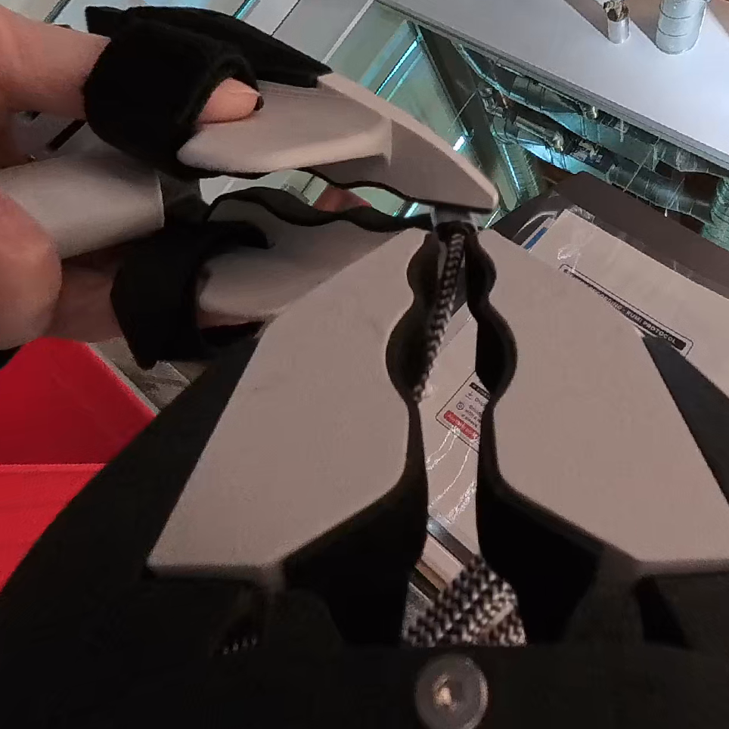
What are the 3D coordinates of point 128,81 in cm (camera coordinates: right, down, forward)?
(-5.0, -6.3, 13.4)

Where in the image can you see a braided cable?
(437, 323)

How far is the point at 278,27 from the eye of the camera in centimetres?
340.3

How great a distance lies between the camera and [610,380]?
84 mm

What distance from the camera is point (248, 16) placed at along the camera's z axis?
324.4 centimetres

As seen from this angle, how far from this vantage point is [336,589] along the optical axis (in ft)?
0.245

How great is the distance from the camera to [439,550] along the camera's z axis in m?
0.432

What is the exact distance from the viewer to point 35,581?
73 millimetres

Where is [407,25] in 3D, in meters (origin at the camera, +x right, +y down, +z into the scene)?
(0.338, -2.583, 4.267)

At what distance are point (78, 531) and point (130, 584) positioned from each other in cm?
1.0

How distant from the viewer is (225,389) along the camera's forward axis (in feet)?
0.302

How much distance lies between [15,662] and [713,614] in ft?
0.215

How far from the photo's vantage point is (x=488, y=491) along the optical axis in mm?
73
